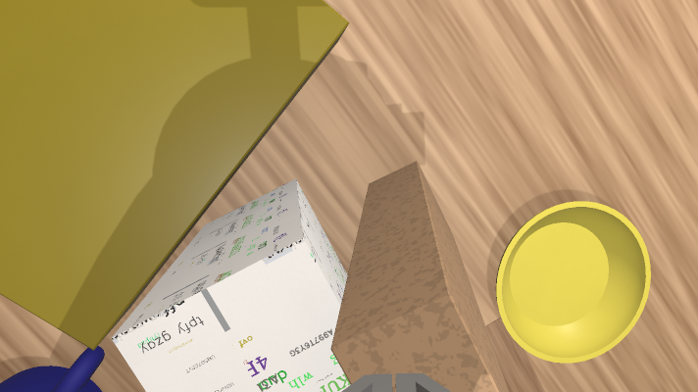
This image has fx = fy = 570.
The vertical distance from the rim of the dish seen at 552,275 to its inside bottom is 2.0 cm.
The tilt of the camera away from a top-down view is 9 degrees.
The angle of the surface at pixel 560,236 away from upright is 90 degrees.
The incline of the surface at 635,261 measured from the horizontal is 64 degrees.
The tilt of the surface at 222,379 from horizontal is 0 degrees.
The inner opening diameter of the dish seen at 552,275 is 9.2 cm.
